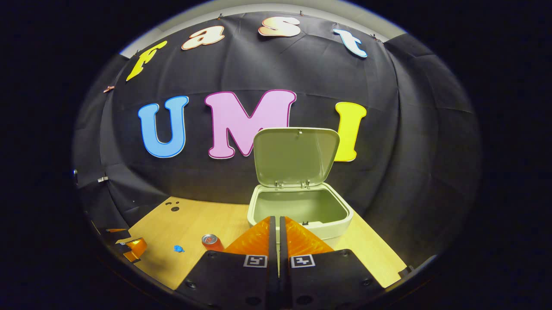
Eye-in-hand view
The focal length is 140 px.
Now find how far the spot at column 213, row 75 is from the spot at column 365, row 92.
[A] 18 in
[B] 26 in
B

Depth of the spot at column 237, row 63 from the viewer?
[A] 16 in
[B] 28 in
A

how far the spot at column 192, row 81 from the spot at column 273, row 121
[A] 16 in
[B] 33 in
A

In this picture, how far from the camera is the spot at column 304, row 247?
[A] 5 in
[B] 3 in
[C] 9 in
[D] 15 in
B

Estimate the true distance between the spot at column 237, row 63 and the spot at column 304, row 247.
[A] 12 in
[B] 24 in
B

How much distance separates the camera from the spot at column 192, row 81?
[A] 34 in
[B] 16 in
B

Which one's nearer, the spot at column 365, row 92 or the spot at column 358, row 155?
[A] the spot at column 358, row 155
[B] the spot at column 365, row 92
B

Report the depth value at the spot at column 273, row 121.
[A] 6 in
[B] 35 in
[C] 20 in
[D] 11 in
C

